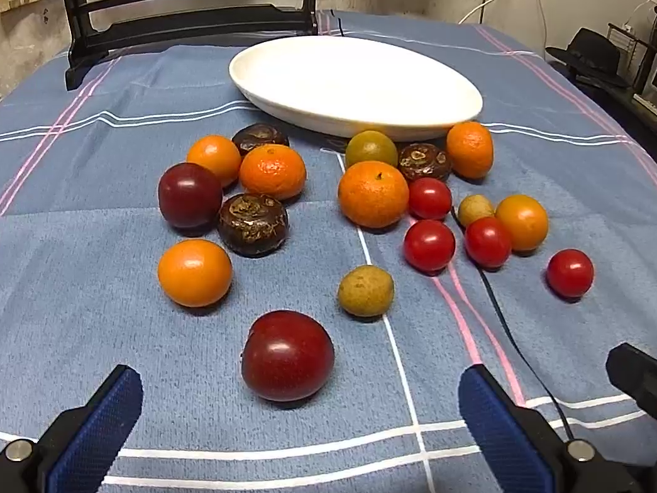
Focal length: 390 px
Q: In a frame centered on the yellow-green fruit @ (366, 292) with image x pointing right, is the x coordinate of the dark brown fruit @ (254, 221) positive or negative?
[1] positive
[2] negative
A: 2
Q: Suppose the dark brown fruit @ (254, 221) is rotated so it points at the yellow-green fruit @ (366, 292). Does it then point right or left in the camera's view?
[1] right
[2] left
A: 1
